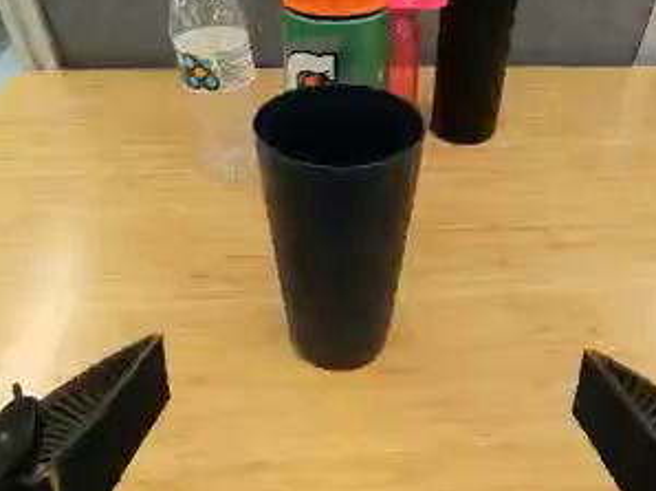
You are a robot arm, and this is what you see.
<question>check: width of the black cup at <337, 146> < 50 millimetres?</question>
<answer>No</answer>
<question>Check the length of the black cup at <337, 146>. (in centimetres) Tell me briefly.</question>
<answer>The longest measurement of the black cup at <337, 146> is around 17.4 centimetres.</answer>
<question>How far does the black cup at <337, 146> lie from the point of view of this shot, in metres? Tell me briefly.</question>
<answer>In camera coordinates, the black cup at <337, 146> has a depth of 0.323 metres.</answer>
